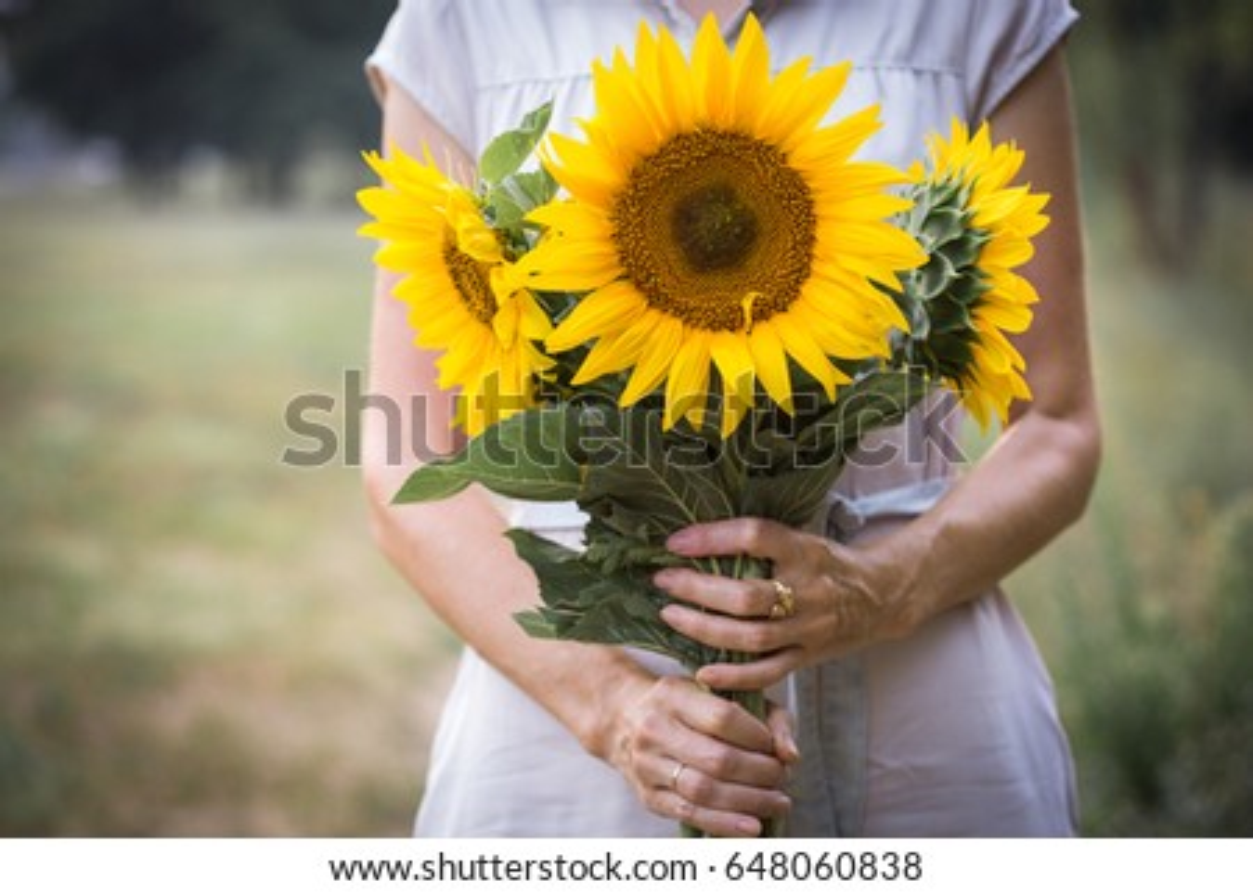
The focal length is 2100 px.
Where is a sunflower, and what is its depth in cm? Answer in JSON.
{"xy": [722, 229], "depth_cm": 111.8}
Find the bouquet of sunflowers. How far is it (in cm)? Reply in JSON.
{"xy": [700, 313], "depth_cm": 111.5}
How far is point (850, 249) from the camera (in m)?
1.11
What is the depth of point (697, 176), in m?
1.12
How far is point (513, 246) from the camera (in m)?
1.12
